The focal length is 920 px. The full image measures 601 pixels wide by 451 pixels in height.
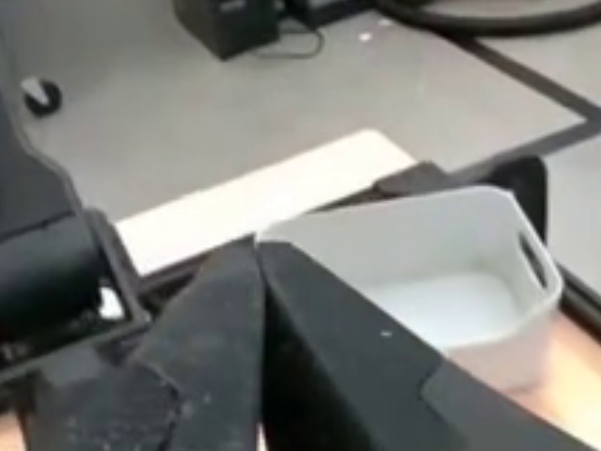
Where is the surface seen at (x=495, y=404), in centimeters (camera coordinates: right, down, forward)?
(1.4, 1.3, 7.1)

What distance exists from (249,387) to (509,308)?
2.168ft

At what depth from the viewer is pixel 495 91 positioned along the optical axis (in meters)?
2.66

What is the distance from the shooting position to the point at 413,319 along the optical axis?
725mm

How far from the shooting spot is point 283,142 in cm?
256.0

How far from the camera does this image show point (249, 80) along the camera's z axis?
9.439ft

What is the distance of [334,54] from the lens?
294.0 cm

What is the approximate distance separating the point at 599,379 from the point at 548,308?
7.7 centimetres

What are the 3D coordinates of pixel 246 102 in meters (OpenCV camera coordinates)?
(-0.168, -0.374, 2.761)

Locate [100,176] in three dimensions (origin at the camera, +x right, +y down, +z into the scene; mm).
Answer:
(-563, -137, 2504)

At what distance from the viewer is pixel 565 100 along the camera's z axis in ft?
8.52

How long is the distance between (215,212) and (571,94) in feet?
6.41

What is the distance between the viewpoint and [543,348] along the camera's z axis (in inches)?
25.67

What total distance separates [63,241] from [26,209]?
2.3 cm

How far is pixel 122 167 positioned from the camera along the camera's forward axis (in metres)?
2.53

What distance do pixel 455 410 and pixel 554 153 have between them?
95.11 inches

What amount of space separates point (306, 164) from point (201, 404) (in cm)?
85.3

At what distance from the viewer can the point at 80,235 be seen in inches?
16.16
